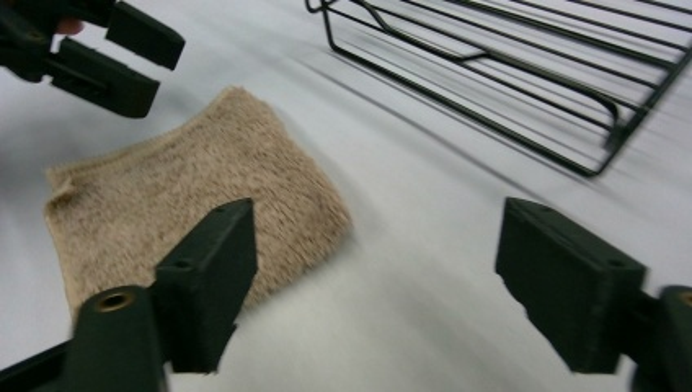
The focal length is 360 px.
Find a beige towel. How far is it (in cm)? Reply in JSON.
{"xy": [133, 196], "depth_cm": 18.8}
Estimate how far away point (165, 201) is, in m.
0.183
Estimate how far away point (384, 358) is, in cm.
14.0
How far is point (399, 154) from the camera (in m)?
0.202
